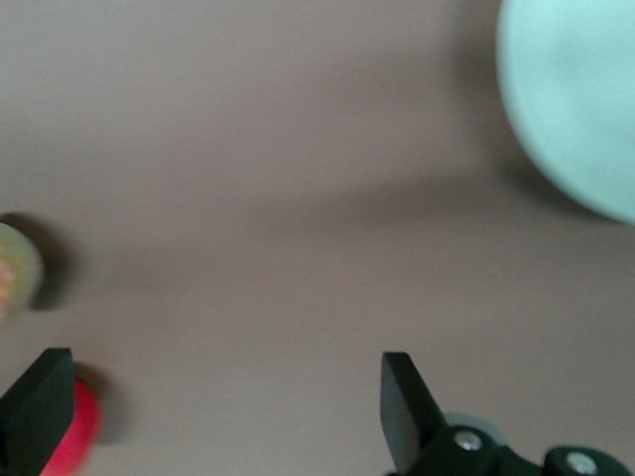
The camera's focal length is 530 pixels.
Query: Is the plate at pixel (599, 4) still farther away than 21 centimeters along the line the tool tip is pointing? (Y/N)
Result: N
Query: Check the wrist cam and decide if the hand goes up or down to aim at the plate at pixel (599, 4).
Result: up
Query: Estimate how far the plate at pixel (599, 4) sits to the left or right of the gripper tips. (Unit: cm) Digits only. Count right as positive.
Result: +19.2
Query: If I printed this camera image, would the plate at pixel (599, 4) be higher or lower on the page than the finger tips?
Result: higher
